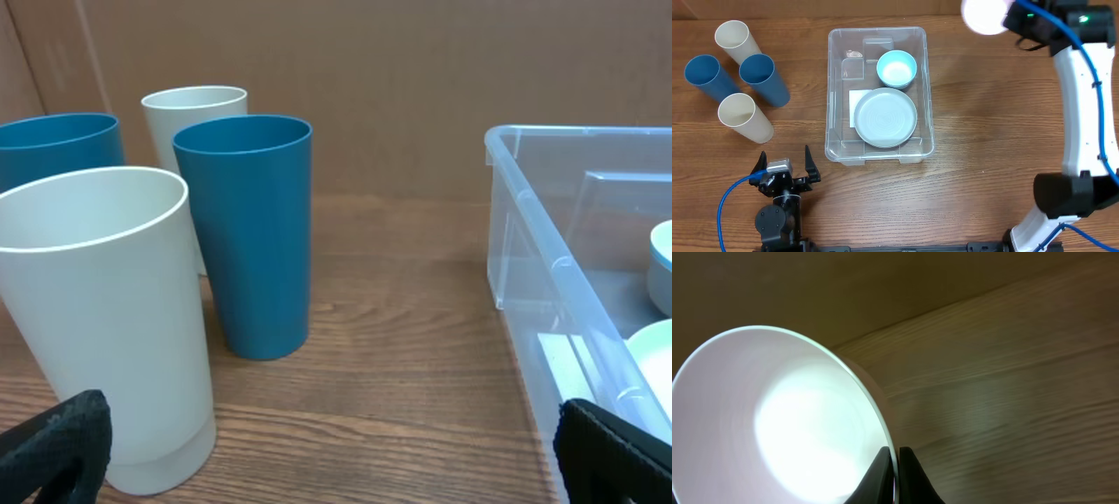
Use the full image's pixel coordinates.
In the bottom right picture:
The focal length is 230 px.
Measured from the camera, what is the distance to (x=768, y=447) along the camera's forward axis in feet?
0.522

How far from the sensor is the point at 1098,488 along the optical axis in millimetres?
313

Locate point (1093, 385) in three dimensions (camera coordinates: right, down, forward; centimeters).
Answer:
(30.7, 1.4, 34.6)

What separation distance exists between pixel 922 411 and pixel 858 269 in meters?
0.262

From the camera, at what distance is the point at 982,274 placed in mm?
409

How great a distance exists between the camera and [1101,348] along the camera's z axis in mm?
355

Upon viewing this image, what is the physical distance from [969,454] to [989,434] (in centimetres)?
4.7

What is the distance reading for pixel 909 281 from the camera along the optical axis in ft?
1.265

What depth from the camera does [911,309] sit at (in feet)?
1.496

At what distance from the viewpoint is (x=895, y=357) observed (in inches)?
18.44

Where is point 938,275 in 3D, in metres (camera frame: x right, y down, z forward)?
(0.077, -0.173, 0.389)

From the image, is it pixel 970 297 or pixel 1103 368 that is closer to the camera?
pixel 1103 368

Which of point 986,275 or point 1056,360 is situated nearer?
point 1056,360

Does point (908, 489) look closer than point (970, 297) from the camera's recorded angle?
Yes

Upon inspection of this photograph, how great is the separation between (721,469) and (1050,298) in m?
0.508

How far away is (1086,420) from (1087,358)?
0.329 ft

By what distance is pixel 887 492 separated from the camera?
0.066 metres
